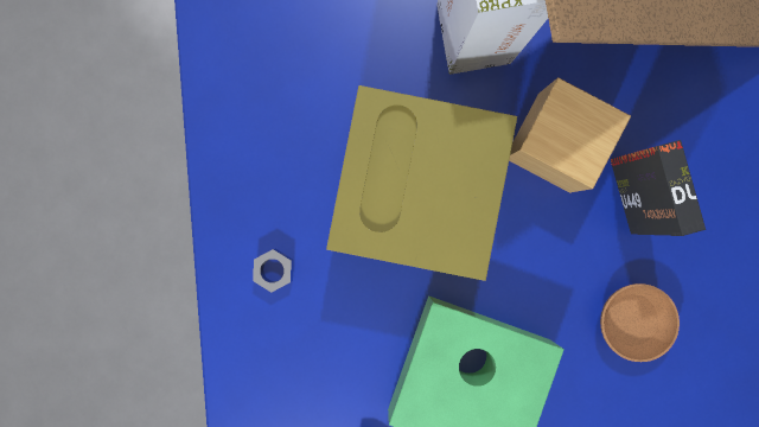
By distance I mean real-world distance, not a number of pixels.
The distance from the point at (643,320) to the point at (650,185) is 10.7 centimeters.
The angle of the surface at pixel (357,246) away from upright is 90 degrees.
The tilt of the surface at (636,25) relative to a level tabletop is 35 degrees.
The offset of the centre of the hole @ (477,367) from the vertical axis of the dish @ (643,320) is 11.7 centimeters.
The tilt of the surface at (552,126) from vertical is 90 degrees.
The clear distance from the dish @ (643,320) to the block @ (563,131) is 7.3 centimeters.
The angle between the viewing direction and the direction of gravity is 1 degree.
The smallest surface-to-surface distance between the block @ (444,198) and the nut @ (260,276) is 3.0 centimeters.
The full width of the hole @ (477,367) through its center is 2.4 centimeters.
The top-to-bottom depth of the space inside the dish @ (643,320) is 1.4 centimeters.
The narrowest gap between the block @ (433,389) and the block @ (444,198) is 2.1 centimeters.
